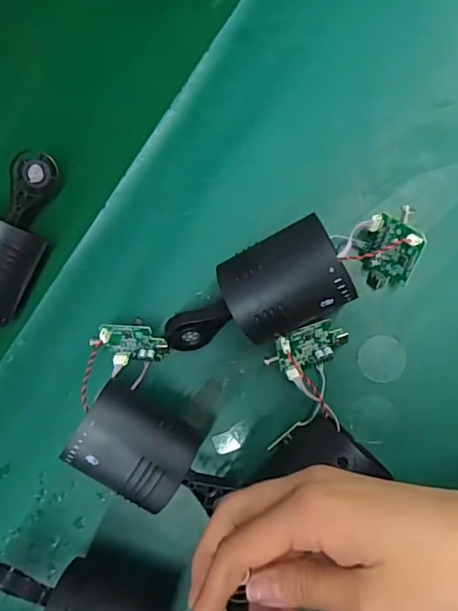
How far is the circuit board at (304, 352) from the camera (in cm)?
30.3
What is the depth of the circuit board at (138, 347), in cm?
31.7
